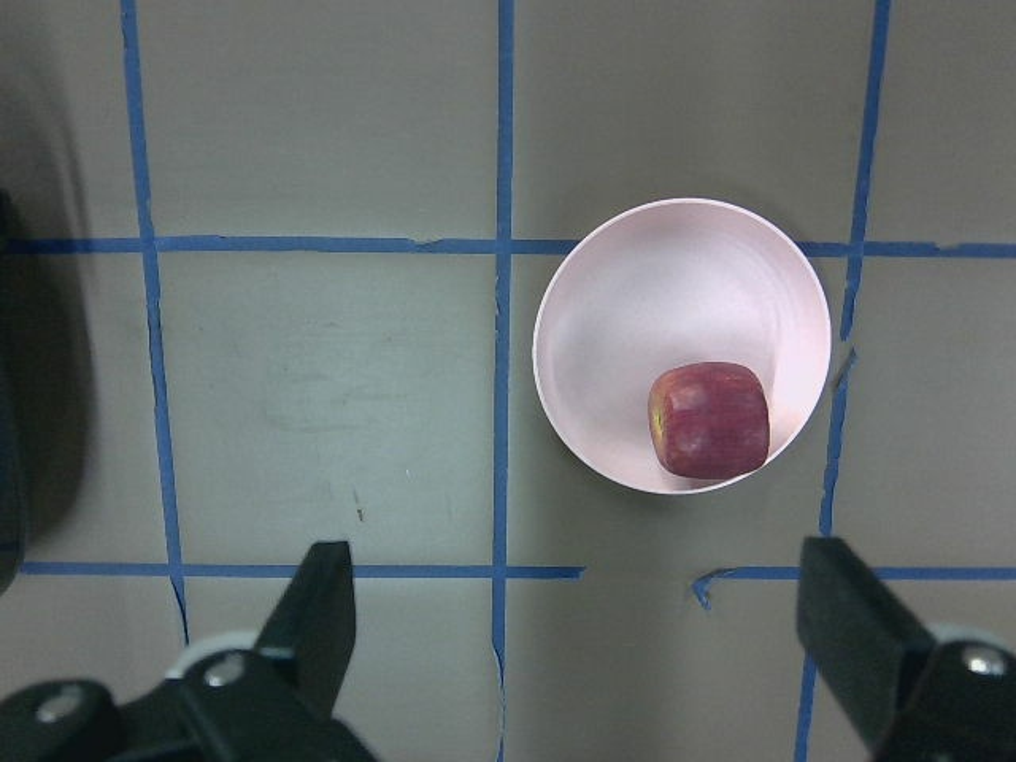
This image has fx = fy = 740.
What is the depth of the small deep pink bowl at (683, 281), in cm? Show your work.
True size ≈ 19.4 cm
Opposite edges: (534, 346), (829, 346)
Apparent size = 829 - 534 = 295 px
Depth = focal length * true size / apparent size = 740 * 19.4 / 295 = 48.7 cm
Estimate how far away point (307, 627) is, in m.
0.11
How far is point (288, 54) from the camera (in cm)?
47.0
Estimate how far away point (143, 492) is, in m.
0.53
